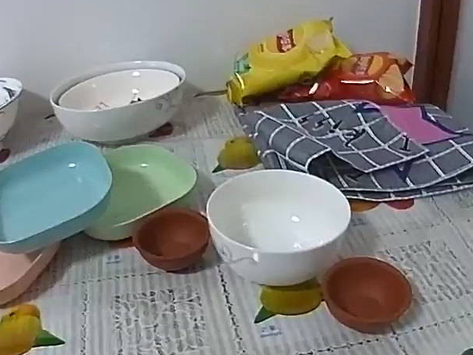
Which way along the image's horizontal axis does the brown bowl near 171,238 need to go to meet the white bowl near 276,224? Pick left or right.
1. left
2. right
2.
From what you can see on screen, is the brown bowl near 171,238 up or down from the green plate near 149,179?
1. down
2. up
1.
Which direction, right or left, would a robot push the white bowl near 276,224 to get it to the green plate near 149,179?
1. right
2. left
2.
